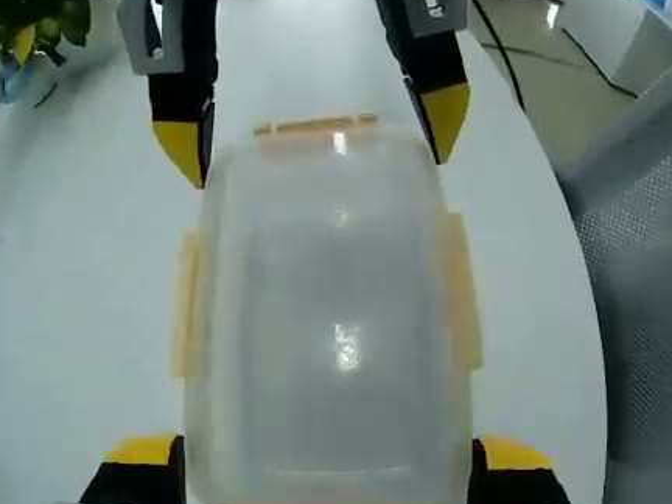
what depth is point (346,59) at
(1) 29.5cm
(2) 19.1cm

(1)

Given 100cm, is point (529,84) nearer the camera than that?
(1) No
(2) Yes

(1)

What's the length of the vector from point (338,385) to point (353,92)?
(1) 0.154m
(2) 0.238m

(2)

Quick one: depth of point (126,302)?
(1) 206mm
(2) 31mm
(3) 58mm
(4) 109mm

(1)

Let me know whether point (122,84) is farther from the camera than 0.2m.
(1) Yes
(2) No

(1)

